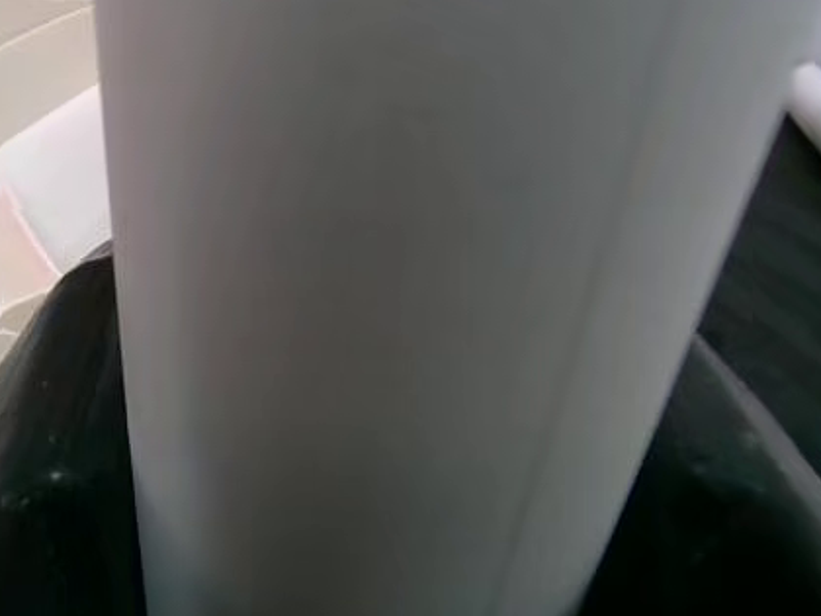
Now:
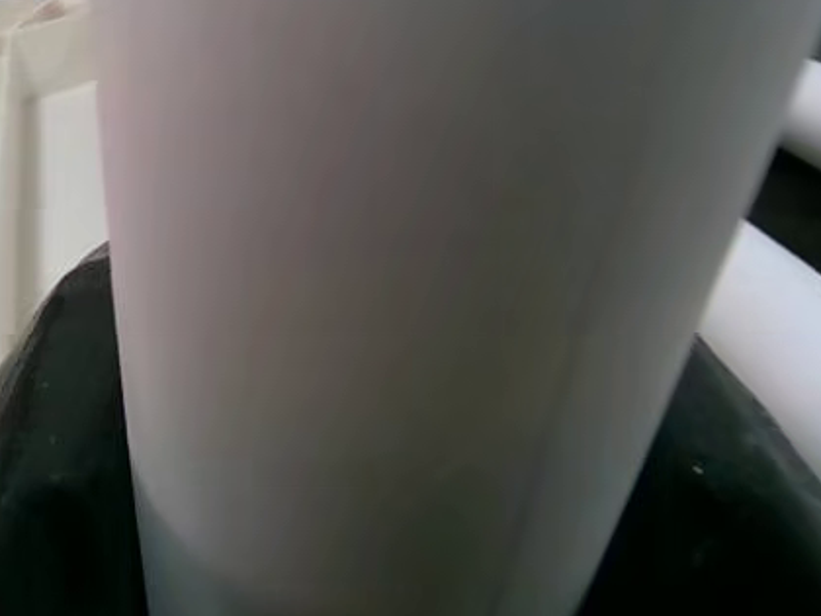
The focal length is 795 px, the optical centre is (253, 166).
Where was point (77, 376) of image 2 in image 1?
on the gripper
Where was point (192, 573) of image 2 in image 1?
moved
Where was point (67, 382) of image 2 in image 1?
on the gripper
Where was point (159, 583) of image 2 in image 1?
on the gripper
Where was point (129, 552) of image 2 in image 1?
on the gripper
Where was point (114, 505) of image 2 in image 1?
on the gripper
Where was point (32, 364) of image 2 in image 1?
on the gripper
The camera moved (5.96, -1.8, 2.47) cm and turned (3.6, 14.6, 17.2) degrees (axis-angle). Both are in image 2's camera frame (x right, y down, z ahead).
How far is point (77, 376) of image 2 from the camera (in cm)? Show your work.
Same point in image 1: it moves with the camera, so can't triangulate
Estimated depth ~ 6.2 cm
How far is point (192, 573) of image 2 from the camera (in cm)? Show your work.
Same point in image 1: it moved, so can't triangulate
Estimated depth ~ 5.8 cm
